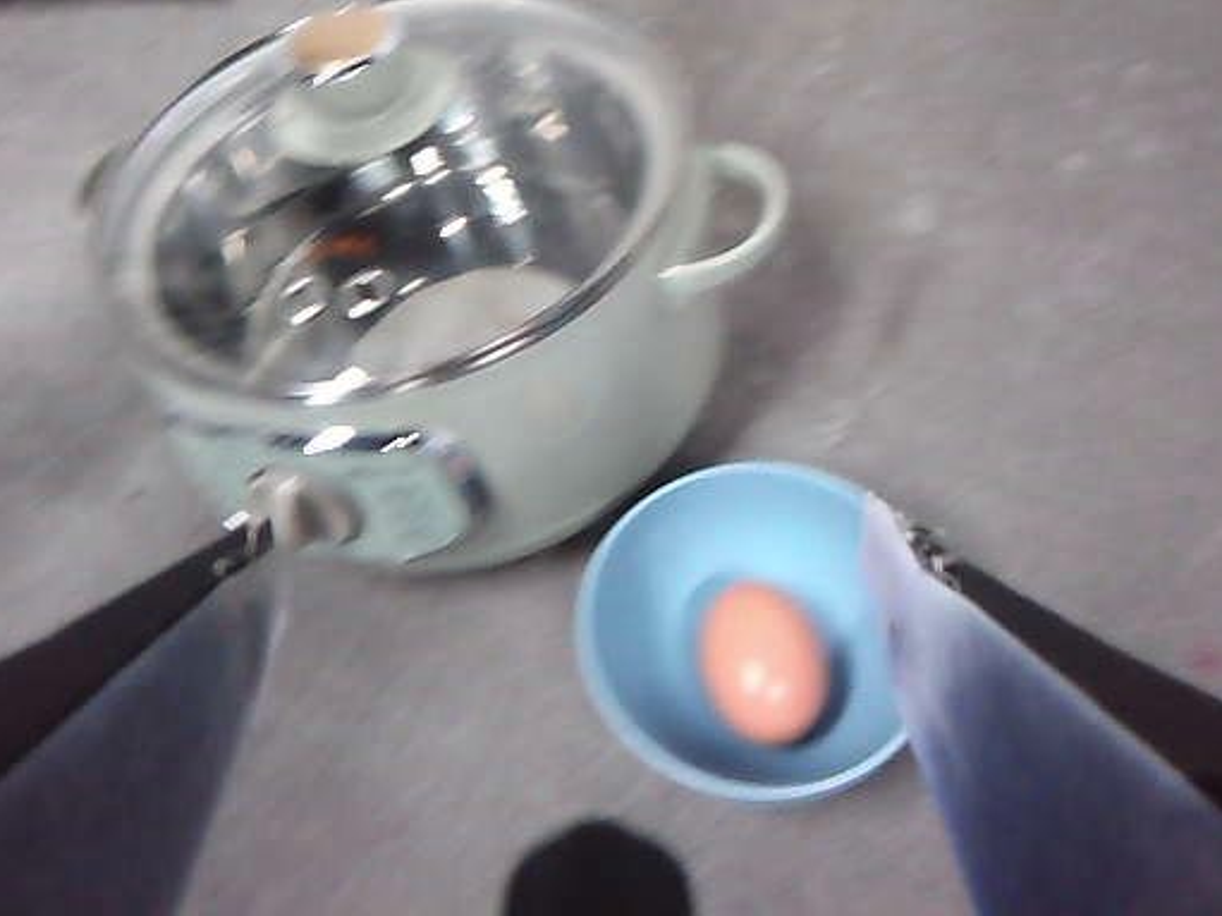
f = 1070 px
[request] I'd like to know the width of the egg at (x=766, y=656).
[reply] 4.5cm
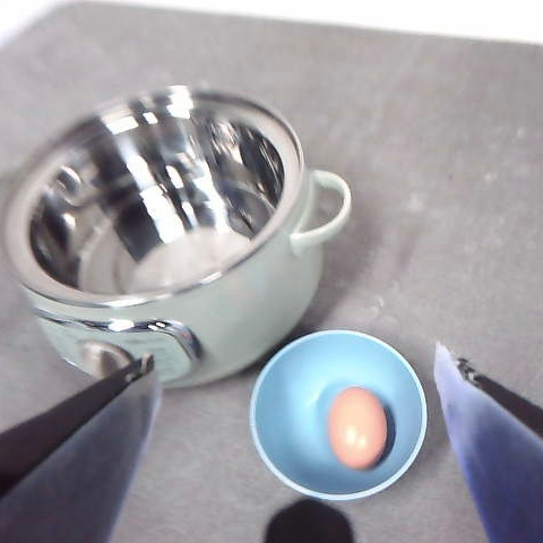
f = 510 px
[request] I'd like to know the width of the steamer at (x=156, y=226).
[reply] 22.6cm
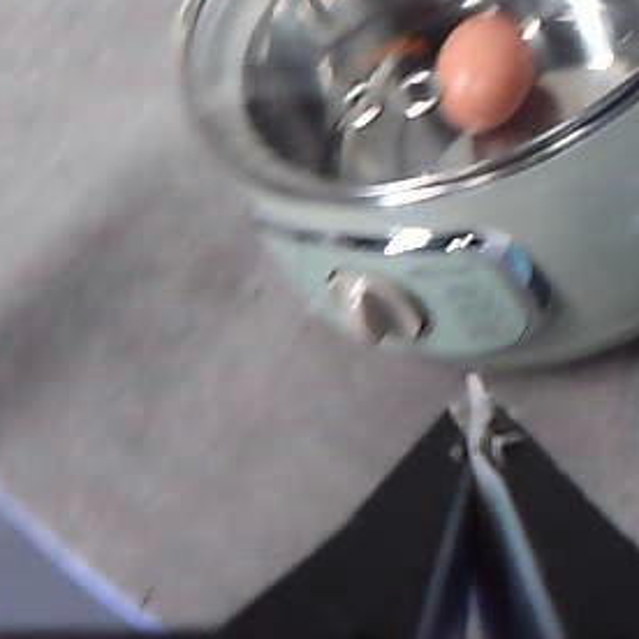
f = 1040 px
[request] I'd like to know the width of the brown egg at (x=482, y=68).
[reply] 4.4cm
